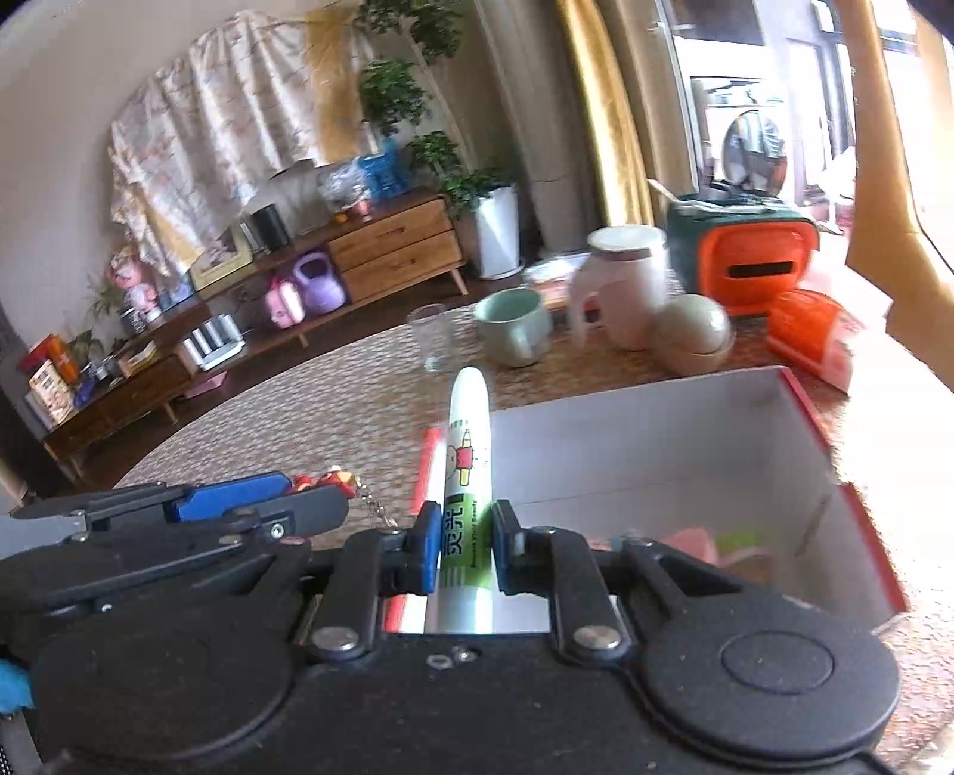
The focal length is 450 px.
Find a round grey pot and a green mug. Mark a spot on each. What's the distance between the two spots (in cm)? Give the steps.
Round grey pot: pixel (692, 334), depth ≈ 40.2 cm
Green mug: pixel (516, 325), depth ≈ 49.3 cm
Difference in the image plane ≈ 17.1 cm
Depth difference = 49.3 − 40.2 = 9.1 cm
Total distance = √(difference in the image plane² + depth difference²) = √(17.1² + 9.1²) = 19.4 cm
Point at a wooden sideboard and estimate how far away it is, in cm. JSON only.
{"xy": [239, 316], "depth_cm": 188.4}
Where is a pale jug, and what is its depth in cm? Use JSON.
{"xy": [623, 293], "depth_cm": 45.7}
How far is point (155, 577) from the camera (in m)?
0.087
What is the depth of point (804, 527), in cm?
24.2
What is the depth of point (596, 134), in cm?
135.7
